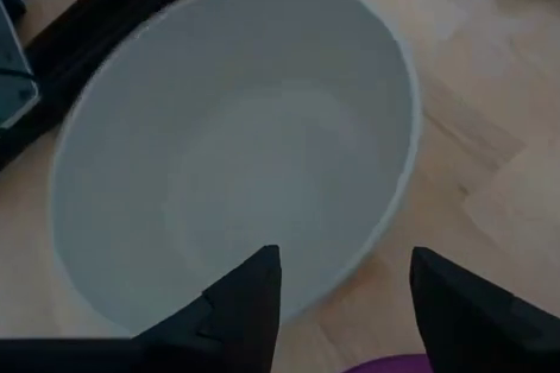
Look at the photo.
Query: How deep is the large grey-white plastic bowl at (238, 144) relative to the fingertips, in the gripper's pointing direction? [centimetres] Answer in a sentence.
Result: The forward distance from the fingertips along the gripper's pointing direction to the large grey-white plastic bowl at (238, 144) is 14.2 centimetres.
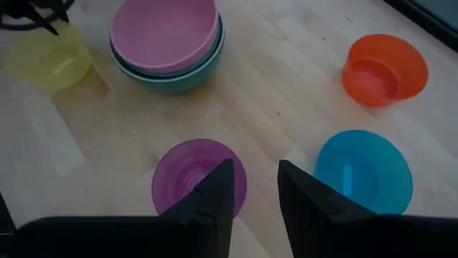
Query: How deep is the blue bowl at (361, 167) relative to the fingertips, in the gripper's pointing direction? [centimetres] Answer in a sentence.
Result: The forward distance from the fingertips along the gripper's pointing direction to the blue bowl at (361, 167) is 19.6 centimetres.
